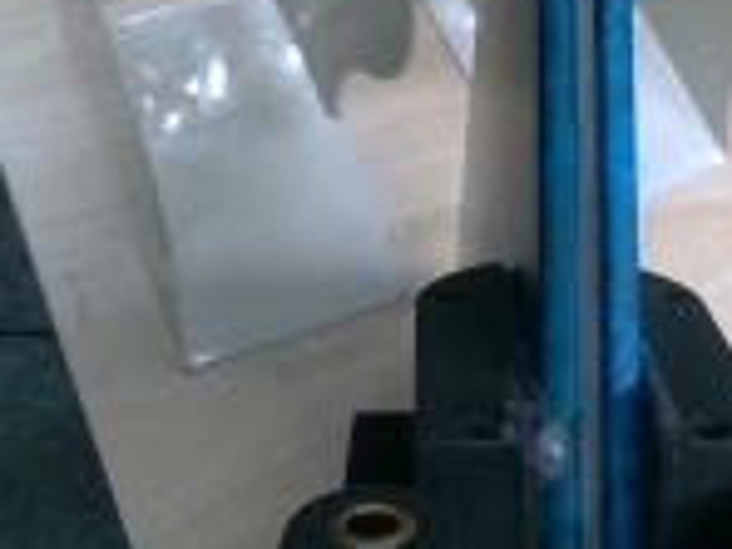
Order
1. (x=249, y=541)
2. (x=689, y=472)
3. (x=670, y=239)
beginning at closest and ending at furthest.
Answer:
(x=689, y=472) → (x=249, y=541) → (x=670, y=239)

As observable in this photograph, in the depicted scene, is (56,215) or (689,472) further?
(56,215)

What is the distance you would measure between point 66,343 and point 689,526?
0.316 metres

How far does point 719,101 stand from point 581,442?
37.2 centimetres

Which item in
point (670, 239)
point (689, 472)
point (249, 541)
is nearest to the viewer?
point (689, 472)

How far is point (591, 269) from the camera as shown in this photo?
88 millimetres

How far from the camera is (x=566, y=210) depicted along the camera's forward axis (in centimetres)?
8.9

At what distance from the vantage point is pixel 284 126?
40.5 cm

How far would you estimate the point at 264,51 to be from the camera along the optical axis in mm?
411

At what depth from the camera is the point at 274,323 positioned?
0.381 metres

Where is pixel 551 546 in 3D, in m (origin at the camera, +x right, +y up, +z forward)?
(0.014, -0.021, 0.081)

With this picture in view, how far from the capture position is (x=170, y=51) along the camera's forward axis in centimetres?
40.5

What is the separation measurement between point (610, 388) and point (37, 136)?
33.8 centimetres

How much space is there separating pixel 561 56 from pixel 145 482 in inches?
11.57

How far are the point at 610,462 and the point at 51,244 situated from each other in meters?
0.322

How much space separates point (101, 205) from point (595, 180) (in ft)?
1.031

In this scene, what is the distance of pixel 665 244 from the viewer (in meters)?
0.417

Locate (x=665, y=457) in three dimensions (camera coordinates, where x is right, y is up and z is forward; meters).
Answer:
(0.022, -0.013, 0.077)

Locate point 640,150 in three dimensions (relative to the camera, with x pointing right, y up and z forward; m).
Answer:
(0.112, 0.050, 0.427)

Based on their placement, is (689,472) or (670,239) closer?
(689,472)

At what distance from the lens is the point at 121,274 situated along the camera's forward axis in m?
0.378

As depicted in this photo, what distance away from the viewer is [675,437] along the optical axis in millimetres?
76
